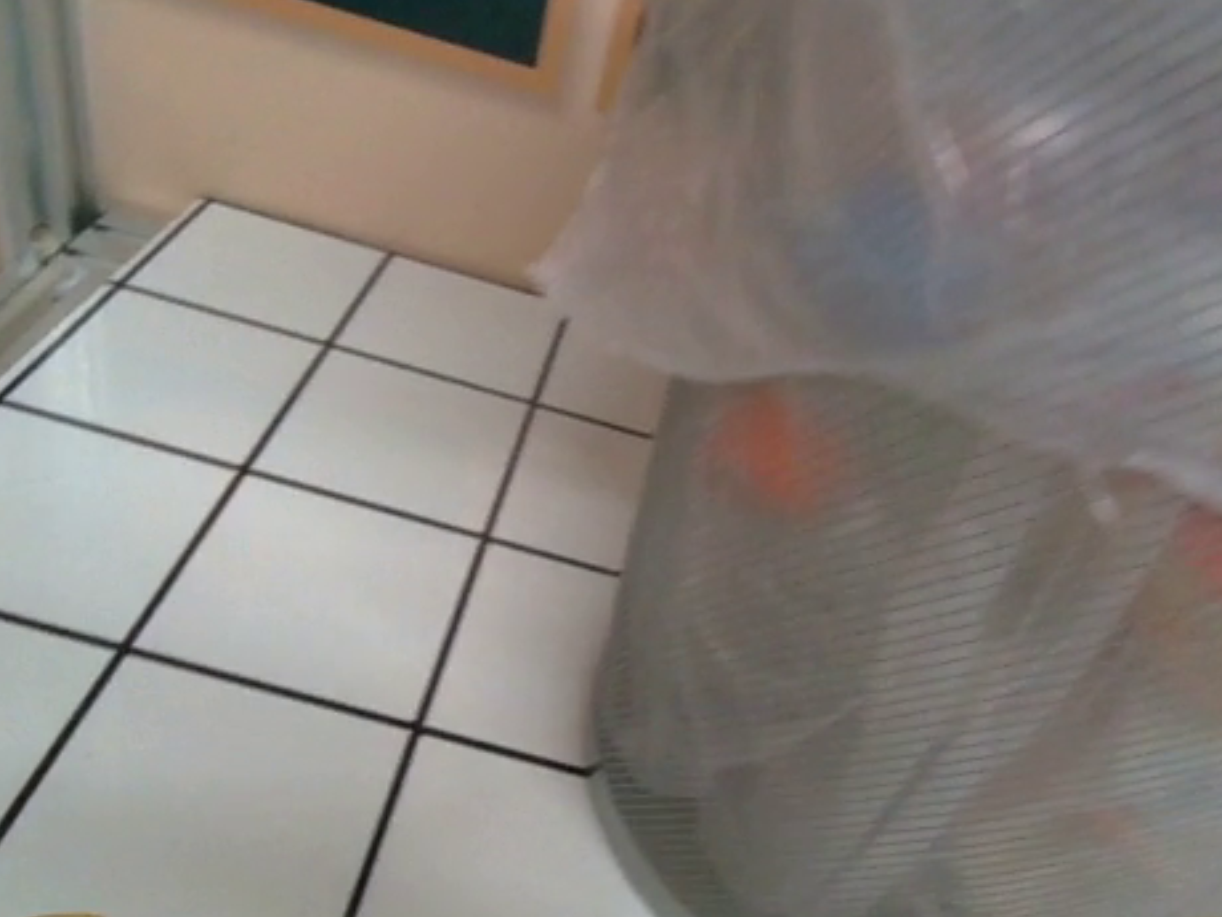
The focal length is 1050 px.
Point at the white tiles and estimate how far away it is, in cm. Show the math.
Location: (184, 825)
Edge pixels: (43, 784), (356, 869)
Apparent size = √((356 - 43)² + (869 - 784)²) = 324 px
True size ≈ 9.4 cm
Depth = focal length · true size / apparent size = 1050 · 9.4 / 324 = 30.5 cm
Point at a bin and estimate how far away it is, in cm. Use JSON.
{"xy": [899, 825], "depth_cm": 25.1}
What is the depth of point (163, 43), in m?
0.505
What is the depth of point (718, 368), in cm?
21.8
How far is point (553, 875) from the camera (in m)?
0.324
